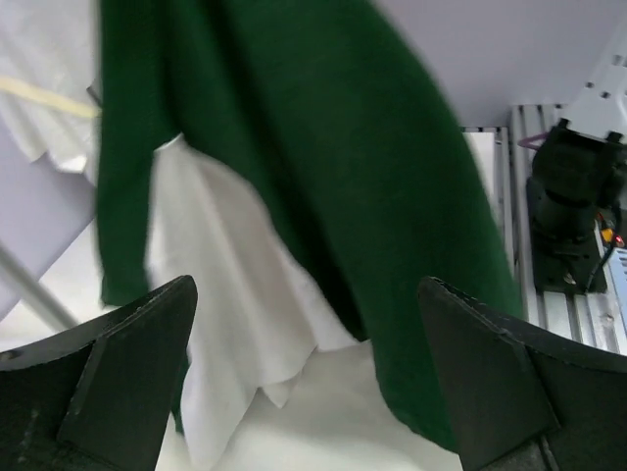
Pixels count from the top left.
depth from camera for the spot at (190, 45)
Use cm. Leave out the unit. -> 15.2
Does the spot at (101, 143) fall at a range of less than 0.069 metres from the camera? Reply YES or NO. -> NO
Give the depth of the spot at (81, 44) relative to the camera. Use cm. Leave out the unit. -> 49.7
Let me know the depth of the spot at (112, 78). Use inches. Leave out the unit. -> 6.1
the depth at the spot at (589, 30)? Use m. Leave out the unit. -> 0.589
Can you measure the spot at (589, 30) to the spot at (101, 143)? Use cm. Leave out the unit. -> 72.8
